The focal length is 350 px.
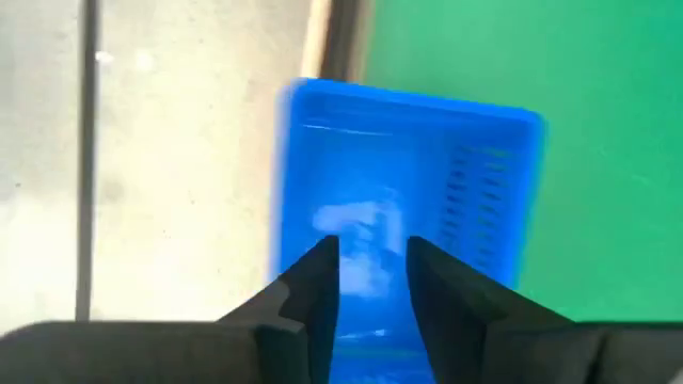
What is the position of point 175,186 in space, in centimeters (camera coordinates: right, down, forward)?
(-60.2, -3.2, 122.6)

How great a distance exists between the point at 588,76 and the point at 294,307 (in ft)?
0.690

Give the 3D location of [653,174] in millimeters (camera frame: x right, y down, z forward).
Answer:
(171, -12, 189)

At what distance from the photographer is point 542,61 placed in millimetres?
193

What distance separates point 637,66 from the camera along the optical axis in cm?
18.3

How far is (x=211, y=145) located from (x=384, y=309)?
3.586 ft

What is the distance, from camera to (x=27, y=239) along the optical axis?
4.704 ft

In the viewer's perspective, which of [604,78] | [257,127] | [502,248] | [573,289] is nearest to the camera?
[502,248]

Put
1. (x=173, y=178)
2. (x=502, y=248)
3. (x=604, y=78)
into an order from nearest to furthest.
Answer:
(x=502, y=248)
(x=604, y=78)
(x=173, y=178)

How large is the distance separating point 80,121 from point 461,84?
151.4 centimetres

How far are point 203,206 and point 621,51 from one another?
1.224 m

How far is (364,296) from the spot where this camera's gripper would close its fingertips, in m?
0.110

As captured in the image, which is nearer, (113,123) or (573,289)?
(573,289)

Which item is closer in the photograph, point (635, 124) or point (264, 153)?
point (635, 124)

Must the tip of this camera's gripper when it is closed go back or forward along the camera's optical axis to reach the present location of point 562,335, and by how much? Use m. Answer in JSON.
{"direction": "back", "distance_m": 0.068}

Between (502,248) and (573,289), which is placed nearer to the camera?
(502,248)

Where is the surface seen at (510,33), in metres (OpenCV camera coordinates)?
(0.094, -0.092, 0.194)

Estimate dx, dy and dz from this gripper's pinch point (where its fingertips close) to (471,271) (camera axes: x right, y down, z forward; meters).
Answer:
(0.019, -0.001, -0.030)

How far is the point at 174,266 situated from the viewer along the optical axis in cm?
128.5

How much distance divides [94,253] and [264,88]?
0.974m

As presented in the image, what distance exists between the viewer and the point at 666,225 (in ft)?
0.629

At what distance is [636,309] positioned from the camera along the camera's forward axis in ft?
0.661

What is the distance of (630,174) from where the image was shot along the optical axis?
0.192 metres

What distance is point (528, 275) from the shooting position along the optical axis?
0.213m

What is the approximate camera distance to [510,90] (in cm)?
19.9

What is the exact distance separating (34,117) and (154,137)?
0.540 meters

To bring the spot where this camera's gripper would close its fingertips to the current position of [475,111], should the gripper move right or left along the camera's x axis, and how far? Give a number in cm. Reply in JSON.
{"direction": "right", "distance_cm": 4.6}
